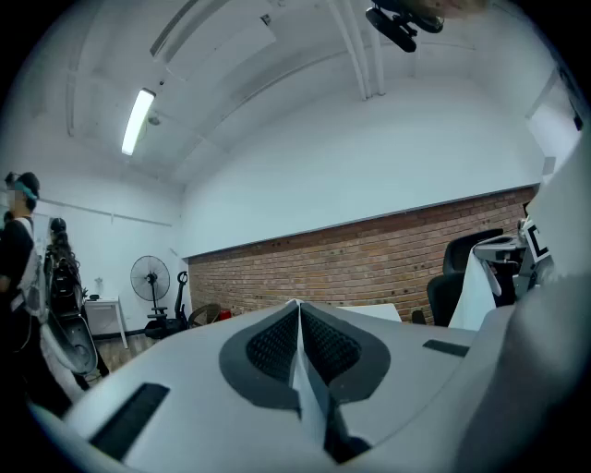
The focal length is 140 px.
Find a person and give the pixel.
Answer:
[17, 250]

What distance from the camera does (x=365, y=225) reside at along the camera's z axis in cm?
114.1

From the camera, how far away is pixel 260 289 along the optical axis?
156.2 cm

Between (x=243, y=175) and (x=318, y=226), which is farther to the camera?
(x=243, y=175)

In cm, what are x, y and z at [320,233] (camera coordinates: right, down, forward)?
(23.6, -2.4, 131.9)

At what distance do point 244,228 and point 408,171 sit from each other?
5.698 feet

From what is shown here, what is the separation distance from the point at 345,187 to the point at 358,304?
1.011 meters

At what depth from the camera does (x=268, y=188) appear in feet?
4.900

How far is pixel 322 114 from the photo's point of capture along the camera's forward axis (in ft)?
4.228

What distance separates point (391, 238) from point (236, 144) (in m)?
2.485

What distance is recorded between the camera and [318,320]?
8.1cm

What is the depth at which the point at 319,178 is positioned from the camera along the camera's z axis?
4.028 ft

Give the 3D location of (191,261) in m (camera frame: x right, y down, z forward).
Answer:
(-2.155, 0.540, 2.452)

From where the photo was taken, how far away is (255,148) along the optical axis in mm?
1701

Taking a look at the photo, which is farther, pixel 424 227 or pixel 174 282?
pixel 174 282

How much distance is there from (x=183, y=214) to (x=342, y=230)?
127.82 inches

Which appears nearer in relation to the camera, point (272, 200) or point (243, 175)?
point (272, 200)

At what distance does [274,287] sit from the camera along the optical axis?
58.13 inches
